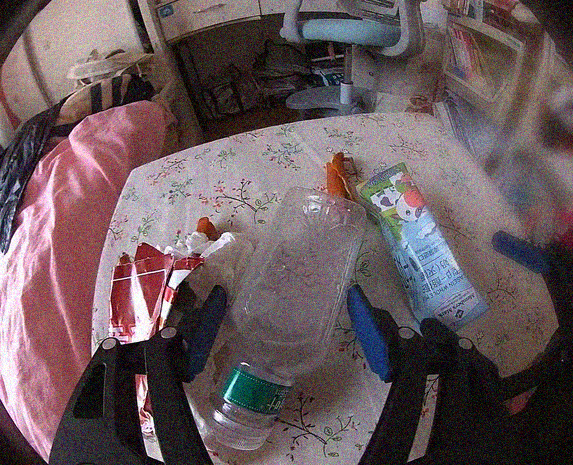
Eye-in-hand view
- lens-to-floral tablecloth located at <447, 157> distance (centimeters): 22.0
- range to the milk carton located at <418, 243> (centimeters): 11.5
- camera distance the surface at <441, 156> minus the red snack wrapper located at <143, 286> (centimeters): 10.5
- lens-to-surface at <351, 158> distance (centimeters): 21.3
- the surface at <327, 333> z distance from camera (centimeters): 10.1
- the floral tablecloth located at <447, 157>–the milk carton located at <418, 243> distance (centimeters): 20.0
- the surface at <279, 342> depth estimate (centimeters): 9.8
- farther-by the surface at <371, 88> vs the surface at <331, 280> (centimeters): 72.7
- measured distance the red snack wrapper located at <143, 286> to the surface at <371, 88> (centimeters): 114.5
